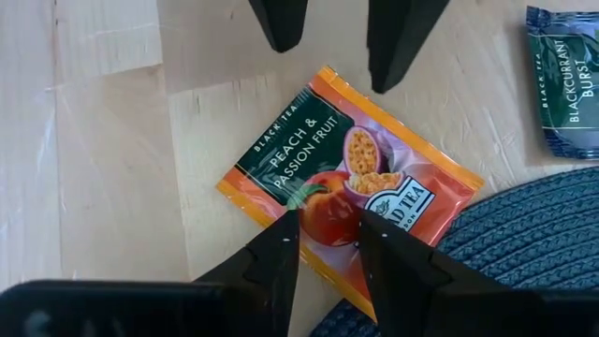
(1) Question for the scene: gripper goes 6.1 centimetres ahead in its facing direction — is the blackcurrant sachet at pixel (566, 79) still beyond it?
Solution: nope
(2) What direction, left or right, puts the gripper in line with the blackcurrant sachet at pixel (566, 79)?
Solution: right
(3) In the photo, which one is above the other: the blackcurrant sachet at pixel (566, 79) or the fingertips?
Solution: the blackcurrant sachet at pixel (566, 79)
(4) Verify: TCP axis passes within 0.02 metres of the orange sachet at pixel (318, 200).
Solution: yep
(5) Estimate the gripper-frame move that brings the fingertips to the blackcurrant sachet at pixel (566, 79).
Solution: right: 9.2 centimetres / up: 4.9 centimetres / forward: 2.6 centimetres
